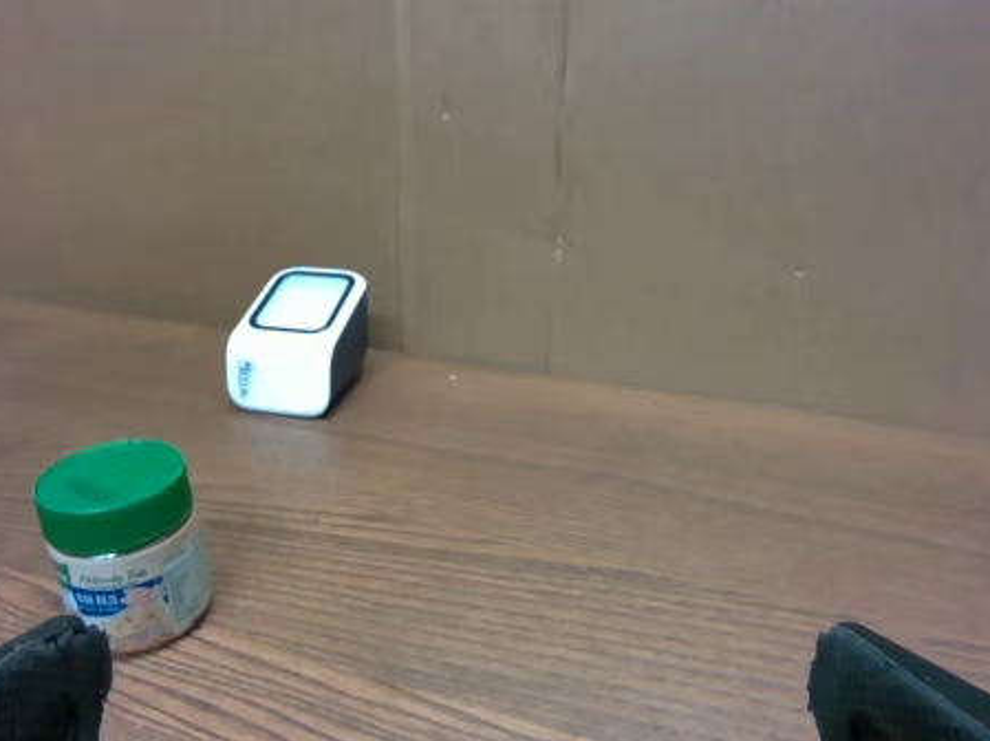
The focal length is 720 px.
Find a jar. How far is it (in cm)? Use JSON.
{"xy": [120, 525], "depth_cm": 30.9}
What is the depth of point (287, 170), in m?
0.680
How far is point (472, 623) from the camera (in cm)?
36.3
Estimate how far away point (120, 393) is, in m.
0.615
